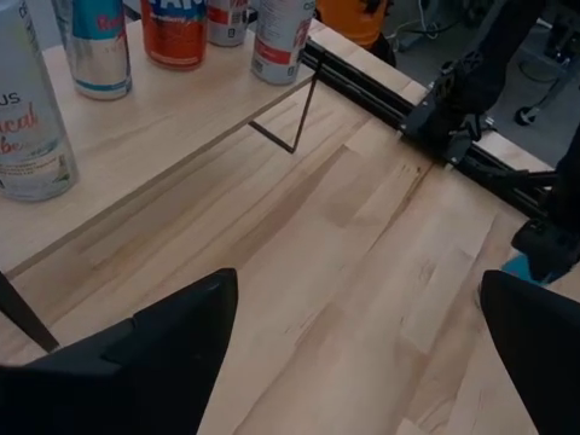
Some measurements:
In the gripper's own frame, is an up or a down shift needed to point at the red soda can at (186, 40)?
up
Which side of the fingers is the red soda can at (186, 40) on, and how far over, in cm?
left: 15.8 cm
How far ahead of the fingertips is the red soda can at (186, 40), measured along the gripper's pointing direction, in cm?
roughly 34.8 cm
